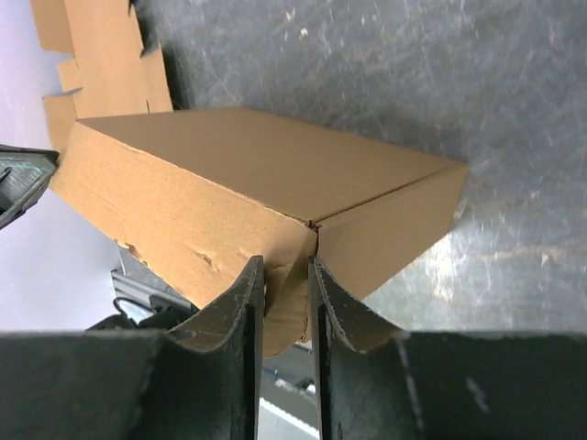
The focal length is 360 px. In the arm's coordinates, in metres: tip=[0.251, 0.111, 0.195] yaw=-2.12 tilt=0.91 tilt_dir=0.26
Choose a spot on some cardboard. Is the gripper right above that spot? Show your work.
Cardboard: pixel (204, 190)
Where the gripper would land: (286, 264)
Offset right in the image: about -0.053 m
Offset up in the image: about 0.024 m
Image right, in the arm's axes = (cos(yaw), sin(yaw)) = (cos(-2.12), sin(-2.12)) = (-0.522, -0.853)
Image up, in the arm's axes = (-sin(yaw), cos(yaw)) = (0.853, -0.522)
Move = offset right * image right + offset up * image up = -0.053 * (-0.522, -0.853) + 0.024 * (0.853, -0.522) = (0.048, 0.033) m
New position = tip + move = (0.251, 0.111) + (0.048, 0.033) = (0.299, 0.144) m
Length of the move = sqrt(0.048^2 + 0.033^2) = 0.058 m
Lined up (within 0.02 m)? 0.058 >= 0.02, so no
